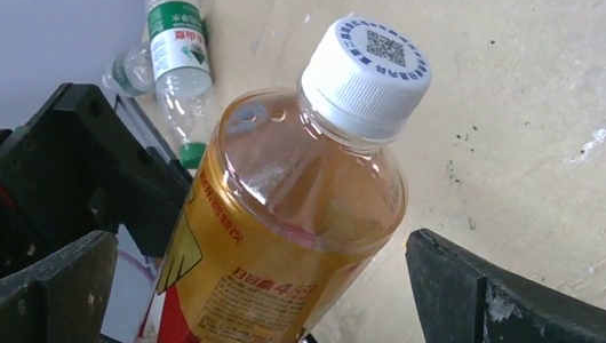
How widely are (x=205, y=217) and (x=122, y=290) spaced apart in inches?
25.25

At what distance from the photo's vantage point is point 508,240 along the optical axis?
280mm

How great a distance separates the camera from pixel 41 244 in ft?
0.67

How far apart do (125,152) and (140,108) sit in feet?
1.86

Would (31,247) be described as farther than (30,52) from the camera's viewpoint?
No

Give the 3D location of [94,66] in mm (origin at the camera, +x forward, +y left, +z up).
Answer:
(775, 337, 169)

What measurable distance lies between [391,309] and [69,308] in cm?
26.8

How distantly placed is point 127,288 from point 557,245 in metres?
0.61

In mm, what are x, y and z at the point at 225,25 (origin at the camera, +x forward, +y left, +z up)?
(550, 87, 162)

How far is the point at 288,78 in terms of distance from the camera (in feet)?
1.48

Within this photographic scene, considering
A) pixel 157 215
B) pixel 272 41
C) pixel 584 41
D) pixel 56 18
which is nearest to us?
pixel 157 215

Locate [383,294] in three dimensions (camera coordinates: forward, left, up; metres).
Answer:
(0.349, -0.056, -0.086)

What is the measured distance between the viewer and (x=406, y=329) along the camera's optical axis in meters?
0.33

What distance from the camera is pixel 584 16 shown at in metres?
0.26

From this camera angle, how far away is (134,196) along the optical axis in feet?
0.75

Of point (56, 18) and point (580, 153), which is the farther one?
point (56, 18)

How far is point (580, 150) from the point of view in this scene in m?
0.25

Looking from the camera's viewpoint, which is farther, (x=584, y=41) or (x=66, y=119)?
(x=584, y=41)

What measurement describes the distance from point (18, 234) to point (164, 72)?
1.180 ft

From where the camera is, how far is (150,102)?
28.58 inches

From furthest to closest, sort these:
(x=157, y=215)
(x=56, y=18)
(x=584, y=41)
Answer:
(x=56, y=18)
(x=584, y=41)
(x=157, y=215)

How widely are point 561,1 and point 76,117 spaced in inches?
9.69

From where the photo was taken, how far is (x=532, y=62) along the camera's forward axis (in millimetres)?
275
